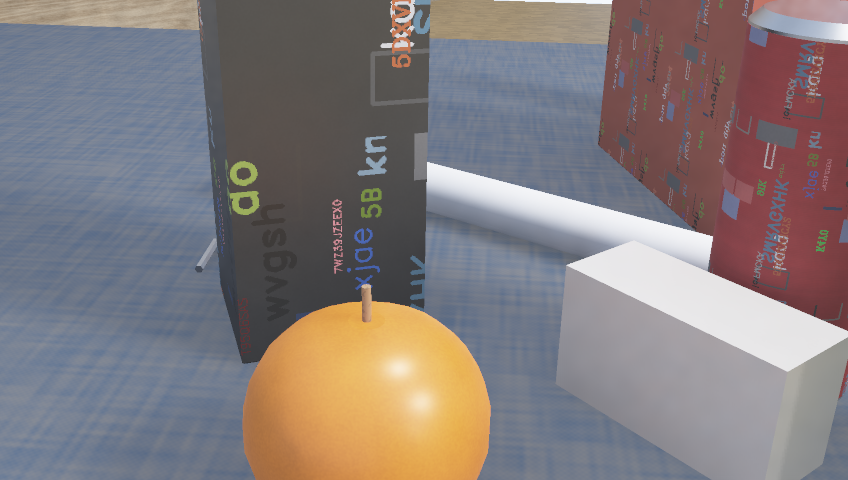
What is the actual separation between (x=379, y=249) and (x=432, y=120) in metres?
0.30

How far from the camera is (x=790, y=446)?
0.27 metres

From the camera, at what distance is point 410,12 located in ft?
1.01

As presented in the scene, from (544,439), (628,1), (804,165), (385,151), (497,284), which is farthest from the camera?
(628,1)

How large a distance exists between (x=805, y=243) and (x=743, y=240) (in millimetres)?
20

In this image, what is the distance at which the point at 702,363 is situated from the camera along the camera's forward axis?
0.28 metres

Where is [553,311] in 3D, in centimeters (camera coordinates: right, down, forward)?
(5.4, 3.0, 38.4)

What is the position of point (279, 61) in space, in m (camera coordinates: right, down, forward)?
(-0.047, -0.059, 0.301)

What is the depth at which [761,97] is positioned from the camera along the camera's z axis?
0.932ft

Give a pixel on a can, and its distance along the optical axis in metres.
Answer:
(789,162), 0.282 metres

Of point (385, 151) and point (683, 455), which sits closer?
point (683, 455)

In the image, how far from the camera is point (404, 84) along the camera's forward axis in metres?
0.32

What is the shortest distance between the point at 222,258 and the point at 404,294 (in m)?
0.08

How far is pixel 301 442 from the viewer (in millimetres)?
226

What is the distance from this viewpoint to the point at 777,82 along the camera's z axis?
0.28 meters

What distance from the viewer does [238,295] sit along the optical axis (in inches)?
12.98

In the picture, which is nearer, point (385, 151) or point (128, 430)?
point (128, 430)

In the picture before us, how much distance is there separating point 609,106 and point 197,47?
422 mm
